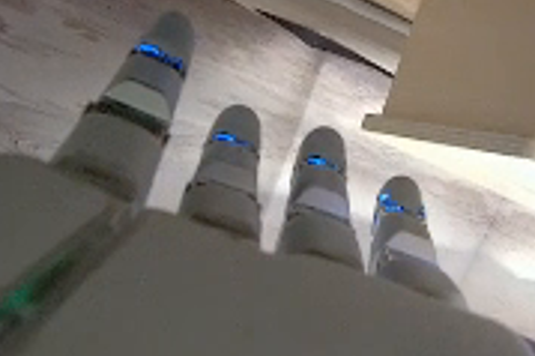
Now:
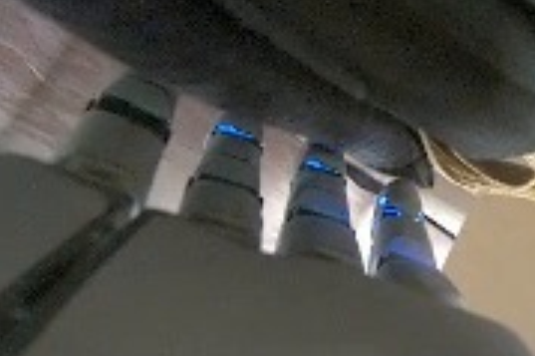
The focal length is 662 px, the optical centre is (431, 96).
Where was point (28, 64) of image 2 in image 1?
out of view
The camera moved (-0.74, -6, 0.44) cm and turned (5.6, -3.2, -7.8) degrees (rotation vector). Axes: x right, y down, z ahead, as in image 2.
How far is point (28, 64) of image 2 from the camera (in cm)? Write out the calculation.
Match in image 1: out of view, so can't triangulate
Depth ≈ 44.5 cm
